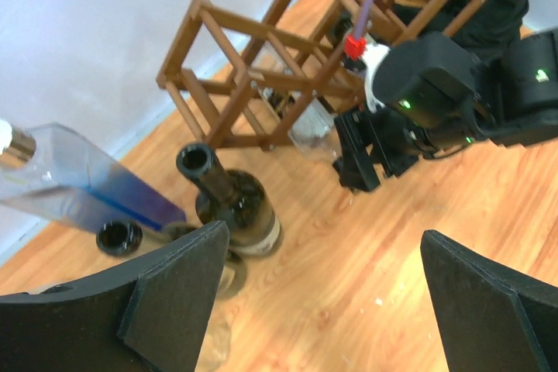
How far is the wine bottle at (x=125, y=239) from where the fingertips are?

Around 16.1 cm.

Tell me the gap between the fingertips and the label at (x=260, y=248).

Around 27.9 cm.

